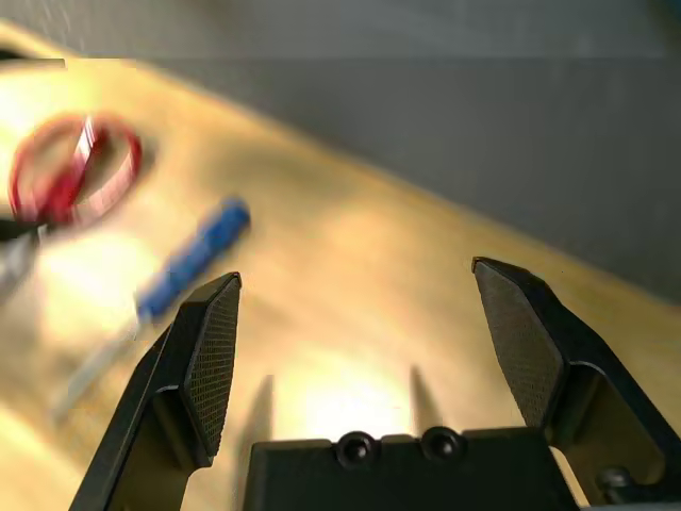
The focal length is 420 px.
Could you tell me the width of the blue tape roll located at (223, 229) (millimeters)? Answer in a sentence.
To fit around the blue tape roll located at (223, 229), the fingers should spread 20 millimeters.
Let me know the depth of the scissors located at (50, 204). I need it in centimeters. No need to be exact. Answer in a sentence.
Measured from the camera, the scissors located at (50, 204) is 28 centimeters away.
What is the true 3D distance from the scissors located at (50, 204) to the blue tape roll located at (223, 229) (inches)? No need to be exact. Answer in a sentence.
Going straight from the scissors located at (50, 204) to the blue tape roll located at (223, 229) covers 5 inches.
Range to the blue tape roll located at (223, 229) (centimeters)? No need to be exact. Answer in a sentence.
From the viewpoint of this photo, the blue tape roll located at (223, 229) is 27 centimeters away.
